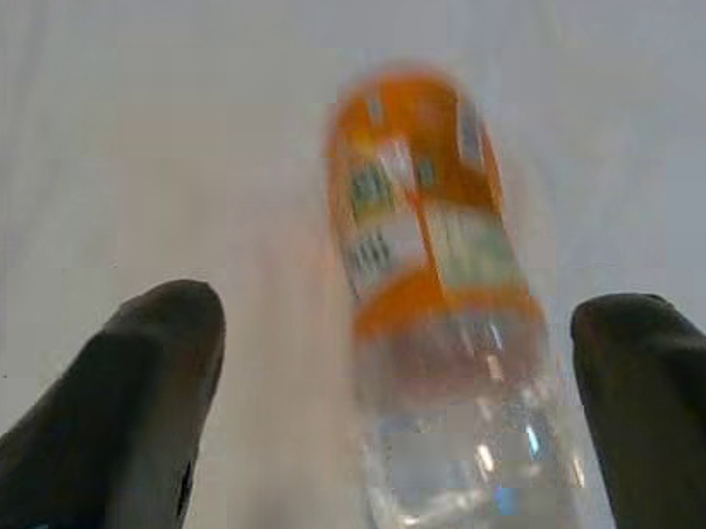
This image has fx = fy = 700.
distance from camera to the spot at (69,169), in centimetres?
About 29.2 centimetres from the camera.
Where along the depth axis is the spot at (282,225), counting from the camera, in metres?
I'd say 0.261 metres.
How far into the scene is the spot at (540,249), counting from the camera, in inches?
About 9.5 inches.
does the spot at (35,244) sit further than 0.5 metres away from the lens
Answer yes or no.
no
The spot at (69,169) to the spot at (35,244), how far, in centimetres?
Looks like 4.0 centimetres.
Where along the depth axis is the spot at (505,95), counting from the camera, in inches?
Looks like 11.3 inches.
